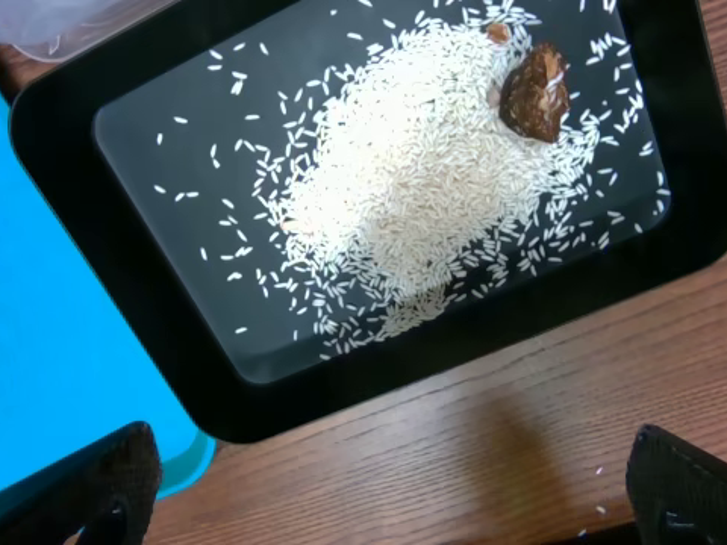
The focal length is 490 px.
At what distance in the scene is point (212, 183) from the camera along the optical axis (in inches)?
9.74

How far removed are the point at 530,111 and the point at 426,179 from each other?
5.8cm

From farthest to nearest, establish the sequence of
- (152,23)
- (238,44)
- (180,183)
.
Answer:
(180,183) → (238,44) → (152,23)

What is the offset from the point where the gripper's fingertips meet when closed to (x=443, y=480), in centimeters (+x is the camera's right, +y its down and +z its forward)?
(4.3, 9.2, 20.1)

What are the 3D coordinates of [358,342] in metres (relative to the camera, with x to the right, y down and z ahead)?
(-0.002, 0.038, 0.269)

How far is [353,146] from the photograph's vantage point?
235 mm

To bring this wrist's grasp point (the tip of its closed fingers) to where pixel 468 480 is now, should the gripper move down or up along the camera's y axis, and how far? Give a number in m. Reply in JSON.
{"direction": "down", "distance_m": 0.091}

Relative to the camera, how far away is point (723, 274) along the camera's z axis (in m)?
0.243

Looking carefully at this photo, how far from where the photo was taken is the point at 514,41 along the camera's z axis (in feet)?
0.705

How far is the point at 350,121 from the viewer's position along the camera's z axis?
0.232 meters

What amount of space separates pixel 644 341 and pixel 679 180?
8.8cm

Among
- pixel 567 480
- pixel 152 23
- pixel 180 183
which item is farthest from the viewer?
pixel 567 480

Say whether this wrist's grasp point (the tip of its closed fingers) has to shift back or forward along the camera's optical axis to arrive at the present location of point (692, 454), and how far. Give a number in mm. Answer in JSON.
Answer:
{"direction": "back", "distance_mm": 20}

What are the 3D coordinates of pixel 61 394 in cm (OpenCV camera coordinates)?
(-17.5, 7.1, 29.4)

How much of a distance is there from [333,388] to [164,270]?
0.108m

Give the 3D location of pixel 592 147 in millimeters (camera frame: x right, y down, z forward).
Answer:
(109, -60, 227)

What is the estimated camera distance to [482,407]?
0.278m

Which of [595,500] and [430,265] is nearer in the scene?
[430,265]

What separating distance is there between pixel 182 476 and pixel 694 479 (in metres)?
0.281

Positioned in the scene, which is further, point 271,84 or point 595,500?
point 595,500

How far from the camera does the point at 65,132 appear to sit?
0.229 m

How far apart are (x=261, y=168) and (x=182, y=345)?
0.099 metres

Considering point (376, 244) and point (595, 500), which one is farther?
point (595, 500)

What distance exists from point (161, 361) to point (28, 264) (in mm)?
99

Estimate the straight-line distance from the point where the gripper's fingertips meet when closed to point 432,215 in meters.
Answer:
0.163

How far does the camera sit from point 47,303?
0.276 meters

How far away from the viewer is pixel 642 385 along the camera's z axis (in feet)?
0.871
